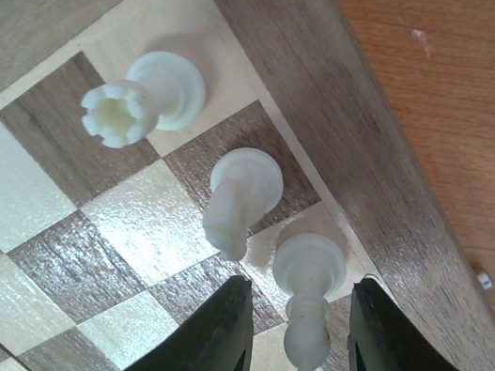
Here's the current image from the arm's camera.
Input: For alignment with the rook at (141, 102), how should the TCP move across and up or down in its own frame? No need to be exact.
Output: 3 centimetres to the left; 5 centimetres up
